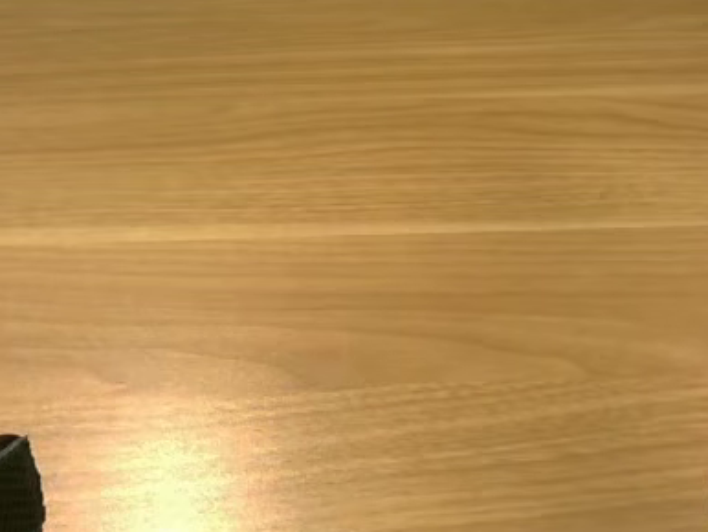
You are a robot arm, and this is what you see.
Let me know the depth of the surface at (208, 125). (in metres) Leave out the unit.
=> 0.368
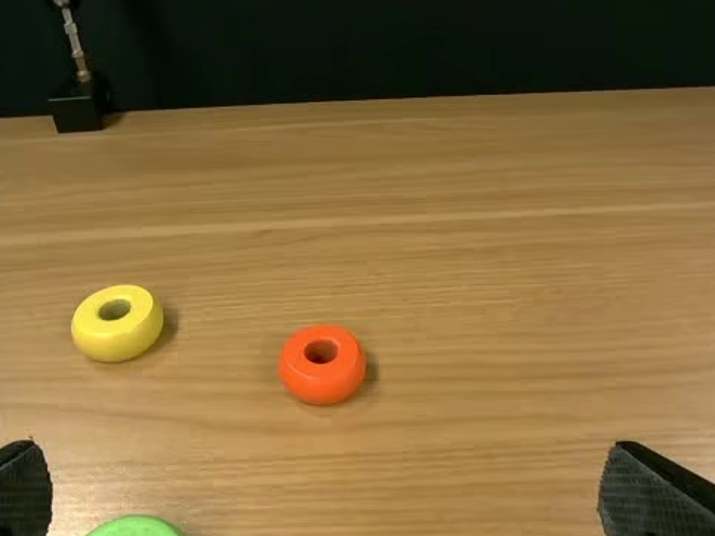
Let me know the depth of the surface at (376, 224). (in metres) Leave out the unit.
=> 0.415
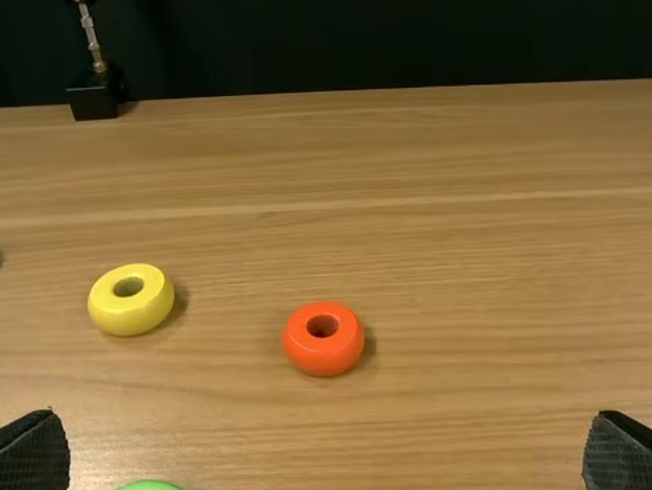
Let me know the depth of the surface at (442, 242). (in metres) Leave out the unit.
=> 0.375
